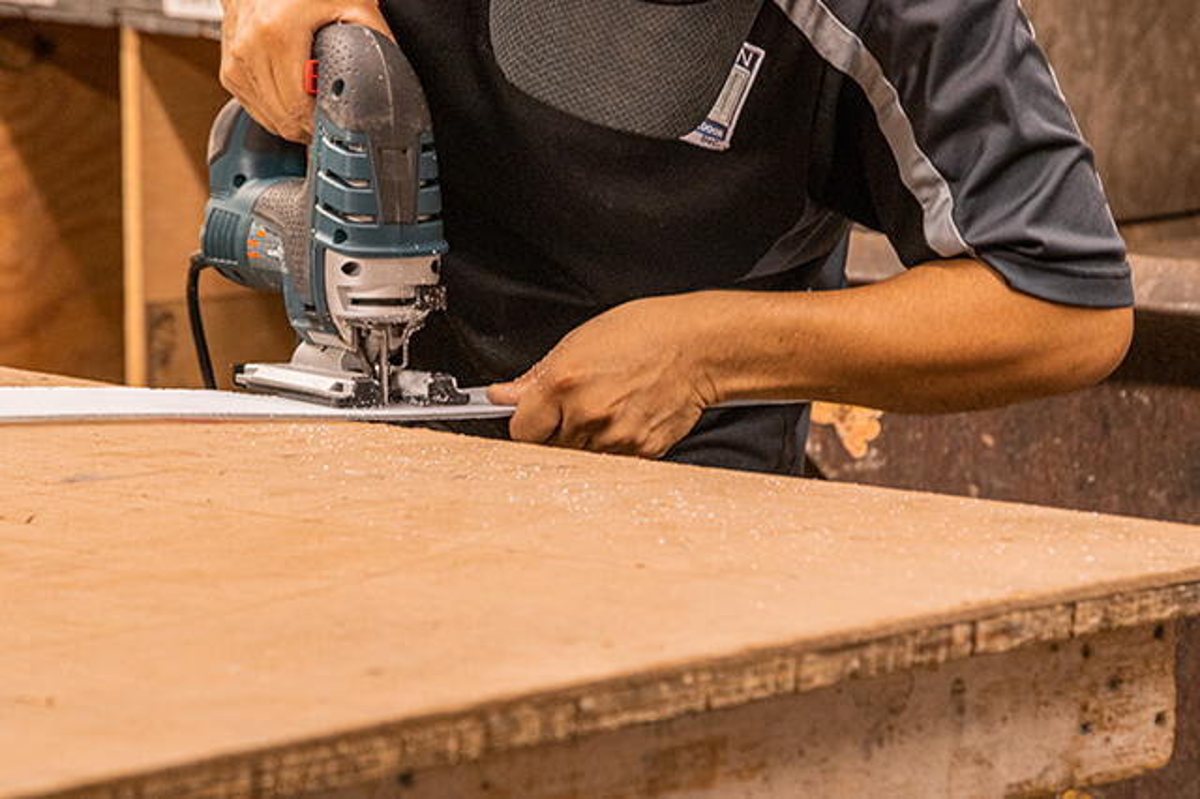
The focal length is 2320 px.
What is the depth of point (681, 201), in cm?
137.6
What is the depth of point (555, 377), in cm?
125.5
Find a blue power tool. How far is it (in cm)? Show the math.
Pixel: (338, 227)
Opposite edges: (327, 29), (349, 404)
Apparent size = √((349 - 327)² + (404 - 29)²) = 376 px
Actual size ≈ 21.0 cm
Depth = focal length · actual size / apparent size = 2320 · 21.0 / 376 = 129.6 cm
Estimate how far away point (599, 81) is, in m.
1.32
